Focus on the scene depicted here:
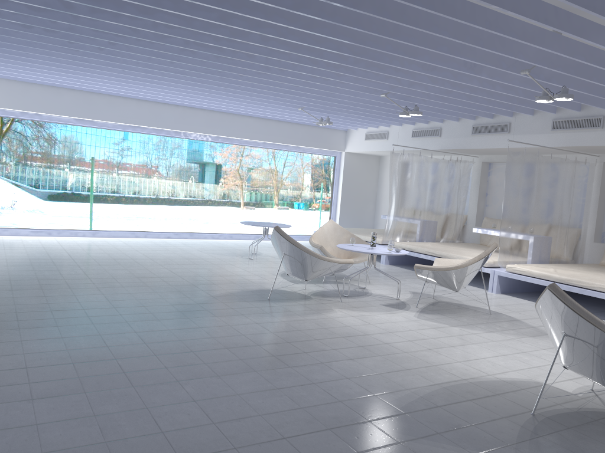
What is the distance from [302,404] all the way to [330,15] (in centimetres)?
284

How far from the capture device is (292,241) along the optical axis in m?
5.23

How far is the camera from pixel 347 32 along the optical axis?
4.51 meters

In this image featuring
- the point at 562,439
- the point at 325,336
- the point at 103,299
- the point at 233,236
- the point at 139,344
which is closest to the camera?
the point at 562,439

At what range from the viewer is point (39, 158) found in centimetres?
1001

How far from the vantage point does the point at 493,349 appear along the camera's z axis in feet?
13.8

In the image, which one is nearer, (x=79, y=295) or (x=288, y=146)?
(x=79, y=295)

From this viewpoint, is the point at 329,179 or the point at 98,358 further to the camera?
the point at 329,179

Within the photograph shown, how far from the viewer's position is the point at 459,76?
18.8 ft

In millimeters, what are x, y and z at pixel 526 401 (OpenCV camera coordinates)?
(1351, 1055, 3157)

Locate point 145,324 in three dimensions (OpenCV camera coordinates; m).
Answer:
(-1.23, 0.77, 4.11)

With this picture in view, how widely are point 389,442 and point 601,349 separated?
1258mm

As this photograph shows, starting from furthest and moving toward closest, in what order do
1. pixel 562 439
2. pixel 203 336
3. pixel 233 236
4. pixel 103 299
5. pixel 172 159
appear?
pixel 172 159, pixel 233 236, pixel 103 299, pixel 203 336, pixel 562 439

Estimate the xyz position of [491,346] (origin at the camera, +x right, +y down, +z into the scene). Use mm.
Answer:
(1550, 984, 4288)

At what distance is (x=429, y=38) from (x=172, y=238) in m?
6.62

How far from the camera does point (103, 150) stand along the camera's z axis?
1057cm

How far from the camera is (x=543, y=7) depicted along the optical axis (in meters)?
3.67

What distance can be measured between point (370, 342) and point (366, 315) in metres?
0.91

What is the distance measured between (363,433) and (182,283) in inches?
144

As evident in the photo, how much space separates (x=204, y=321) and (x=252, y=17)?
2.46 meters

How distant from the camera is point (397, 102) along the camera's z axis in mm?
7548

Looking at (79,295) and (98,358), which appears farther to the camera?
(79,295)

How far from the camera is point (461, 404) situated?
3.02 m
